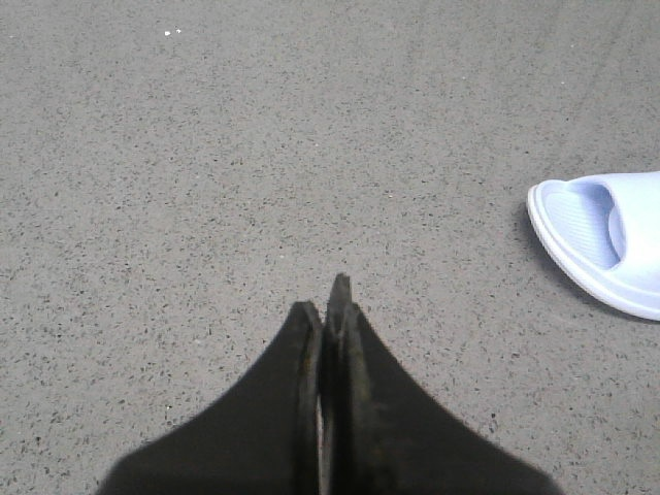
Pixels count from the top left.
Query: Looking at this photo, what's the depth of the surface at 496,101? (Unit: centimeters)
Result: 46.4 cm.
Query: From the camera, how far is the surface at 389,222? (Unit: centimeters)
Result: 36.7 cm.
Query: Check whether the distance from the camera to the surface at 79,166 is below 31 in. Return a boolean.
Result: True
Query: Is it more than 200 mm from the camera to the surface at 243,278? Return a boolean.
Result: True
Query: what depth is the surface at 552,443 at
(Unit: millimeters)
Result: 271 mm.
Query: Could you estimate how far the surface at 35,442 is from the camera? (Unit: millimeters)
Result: 262 mm.
